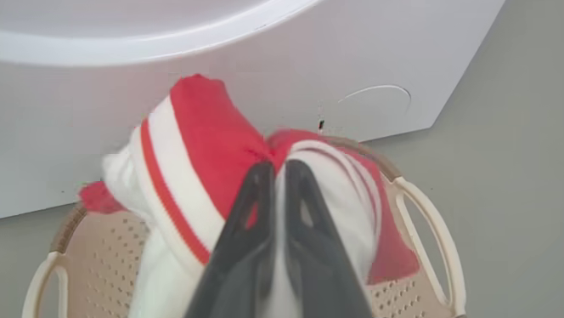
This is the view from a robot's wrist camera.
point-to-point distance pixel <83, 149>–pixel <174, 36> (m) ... 0.16
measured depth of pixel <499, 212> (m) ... 0.52
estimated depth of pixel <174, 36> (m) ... 0.34
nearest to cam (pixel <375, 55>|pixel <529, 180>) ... pixel <375, 55>
